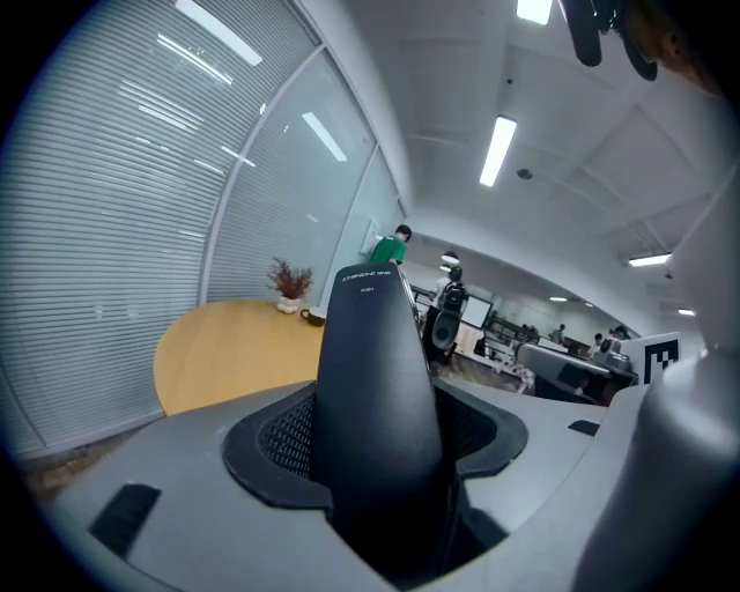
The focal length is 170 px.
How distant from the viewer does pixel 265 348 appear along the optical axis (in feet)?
1.657

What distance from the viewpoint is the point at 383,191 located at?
2.017 metres

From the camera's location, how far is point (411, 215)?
3292mm

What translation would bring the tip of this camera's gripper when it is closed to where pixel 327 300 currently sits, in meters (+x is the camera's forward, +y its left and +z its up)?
(1.687, 0.486, -0.005)

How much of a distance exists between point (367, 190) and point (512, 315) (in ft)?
14.160

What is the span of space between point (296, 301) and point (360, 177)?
134.3 cm

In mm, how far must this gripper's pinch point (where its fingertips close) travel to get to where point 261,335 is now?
622

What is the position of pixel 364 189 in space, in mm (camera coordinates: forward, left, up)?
(1639, 88, 1088)

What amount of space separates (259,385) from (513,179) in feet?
13.124

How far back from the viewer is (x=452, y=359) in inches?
119.02

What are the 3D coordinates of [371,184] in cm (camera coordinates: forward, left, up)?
(171.3, 1.7, 119.7)

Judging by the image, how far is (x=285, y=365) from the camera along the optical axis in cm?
46.5

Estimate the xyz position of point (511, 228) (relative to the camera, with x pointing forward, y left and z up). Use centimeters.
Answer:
(266.8, -259.8, 124.6)

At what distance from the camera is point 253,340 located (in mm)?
517

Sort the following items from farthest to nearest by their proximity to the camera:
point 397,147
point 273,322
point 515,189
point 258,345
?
point 515,189, point 397,147, point 273,322, point 258,345

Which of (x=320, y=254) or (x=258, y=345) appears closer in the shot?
(x=258, y=345)

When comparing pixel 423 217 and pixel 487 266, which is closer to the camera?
pixel 423 217

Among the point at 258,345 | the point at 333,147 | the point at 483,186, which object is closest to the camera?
the point at 258,345

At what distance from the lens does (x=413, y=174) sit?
261.2 centimetres

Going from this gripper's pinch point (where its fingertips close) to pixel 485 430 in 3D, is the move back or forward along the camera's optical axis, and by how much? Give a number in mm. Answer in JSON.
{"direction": "back", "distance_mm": 53}

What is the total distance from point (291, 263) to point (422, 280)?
4105 mm

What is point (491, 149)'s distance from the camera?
4.503 ft

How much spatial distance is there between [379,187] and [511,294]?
3.938 meters

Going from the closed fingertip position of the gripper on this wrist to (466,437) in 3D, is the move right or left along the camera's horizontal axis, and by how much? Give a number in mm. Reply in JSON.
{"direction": "right", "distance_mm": 36}

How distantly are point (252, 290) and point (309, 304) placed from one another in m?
0.625

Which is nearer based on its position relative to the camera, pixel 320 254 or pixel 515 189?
pixel 320 254

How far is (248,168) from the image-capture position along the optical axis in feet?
2.067
